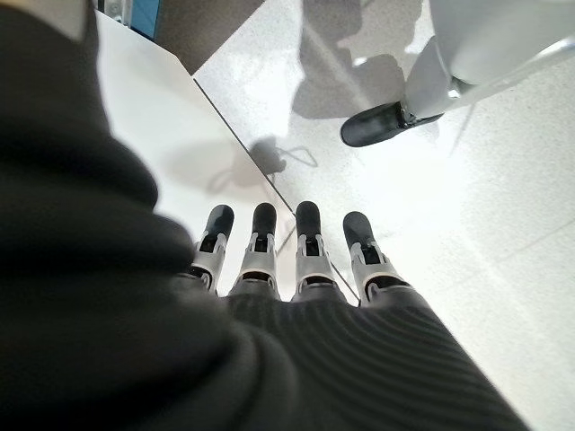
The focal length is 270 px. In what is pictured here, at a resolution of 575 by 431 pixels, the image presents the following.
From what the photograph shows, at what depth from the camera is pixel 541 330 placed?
0.468 metres

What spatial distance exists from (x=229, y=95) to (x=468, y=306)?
2.014 feet

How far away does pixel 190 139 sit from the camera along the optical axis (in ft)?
1.104

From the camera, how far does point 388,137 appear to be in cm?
47.4

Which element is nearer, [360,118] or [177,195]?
[177,195]

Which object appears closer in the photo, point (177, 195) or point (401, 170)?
point (177, 195)

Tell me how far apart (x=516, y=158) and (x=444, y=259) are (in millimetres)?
206

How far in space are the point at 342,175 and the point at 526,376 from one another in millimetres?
505

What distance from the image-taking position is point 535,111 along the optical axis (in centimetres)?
42.8

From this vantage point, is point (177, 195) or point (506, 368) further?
point (506, 368)

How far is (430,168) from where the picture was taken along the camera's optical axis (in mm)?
482

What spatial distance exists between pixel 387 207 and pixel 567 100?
12.65 inches

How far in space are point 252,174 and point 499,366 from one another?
57.8 cm

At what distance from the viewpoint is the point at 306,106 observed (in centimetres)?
51.8

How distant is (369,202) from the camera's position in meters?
0.513

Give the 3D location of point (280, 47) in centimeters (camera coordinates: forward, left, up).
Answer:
(51.5, -3.0, 32.9)

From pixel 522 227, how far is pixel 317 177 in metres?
0.363

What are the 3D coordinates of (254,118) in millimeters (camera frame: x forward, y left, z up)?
(543, 21, 201)

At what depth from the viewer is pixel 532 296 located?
466 millimetres

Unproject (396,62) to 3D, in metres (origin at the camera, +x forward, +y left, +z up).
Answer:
(0.470, -0.231, 0.273)

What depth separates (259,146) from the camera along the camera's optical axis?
1.796 ft
